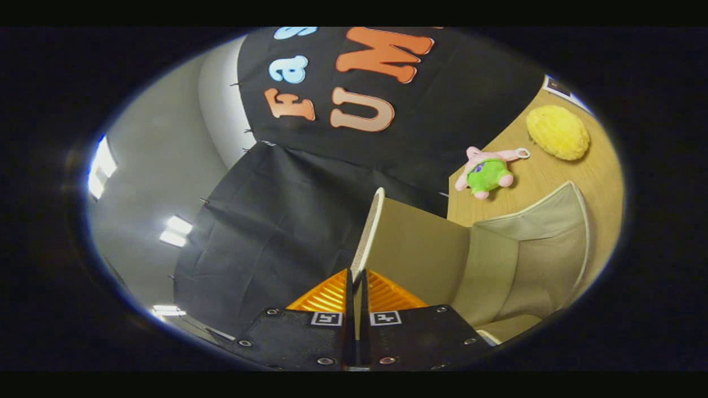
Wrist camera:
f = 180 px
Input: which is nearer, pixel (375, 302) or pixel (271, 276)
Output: pixel (375, 302)
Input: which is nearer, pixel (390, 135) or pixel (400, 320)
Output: pixel (400, 320)
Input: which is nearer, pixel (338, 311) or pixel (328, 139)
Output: pixel (338, 311)
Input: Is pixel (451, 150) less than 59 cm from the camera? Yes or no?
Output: no
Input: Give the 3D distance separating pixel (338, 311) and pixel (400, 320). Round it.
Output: 4 cm
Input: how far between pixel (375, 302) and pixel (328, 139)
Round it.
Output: 101 cm
